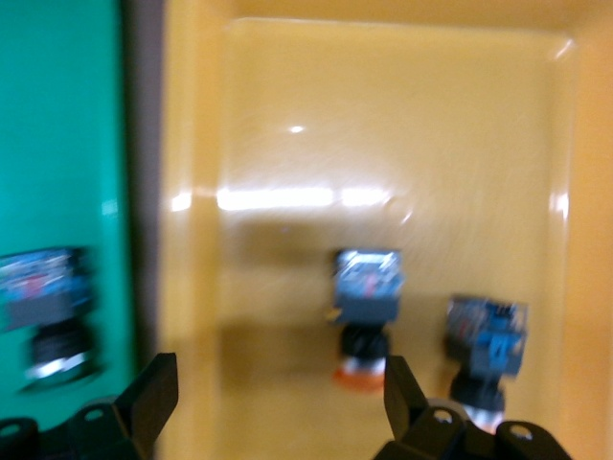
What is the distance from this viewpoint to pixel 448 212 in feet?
0.75

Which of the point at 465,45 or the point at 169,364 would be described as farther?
the point at 465,45

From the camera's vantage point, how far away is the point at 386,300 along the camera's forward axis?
201 millimetres

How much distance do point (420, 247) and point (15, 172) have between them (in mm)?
247

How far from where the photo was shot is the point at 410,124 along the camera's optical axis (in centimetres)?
22.5

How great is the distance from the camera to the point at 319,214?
0.738 feet

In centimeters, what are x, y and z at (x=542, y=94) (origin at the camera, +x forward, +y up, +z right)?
(22.8, 8.5, 14.5)

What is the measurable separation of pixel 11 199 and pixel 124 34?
4.67 inches

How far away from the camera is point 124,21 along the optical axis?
21.7cm

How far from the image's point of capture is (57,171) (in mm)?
218

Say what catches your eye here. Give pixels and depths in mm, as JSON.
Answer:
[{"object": "green-capped button", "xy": [49, 307], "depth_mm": 193}, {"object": "yellow tray", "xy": [384, 115], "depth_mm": 225}, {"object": "green tray", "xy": [58, 115], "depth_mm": 218}]

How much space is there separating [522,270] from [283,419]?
6.91 inches

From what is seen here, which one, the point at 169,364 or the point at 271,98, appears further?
the point at 271,98

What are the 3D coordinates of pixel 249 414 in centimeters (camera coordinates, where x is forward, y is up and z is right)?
(22.7, -11.3, -3.7)

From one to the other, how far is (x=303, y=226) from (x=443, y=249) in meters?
0.09

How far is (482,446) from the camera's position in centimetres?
10.0

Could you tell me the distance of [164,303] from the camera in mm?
197
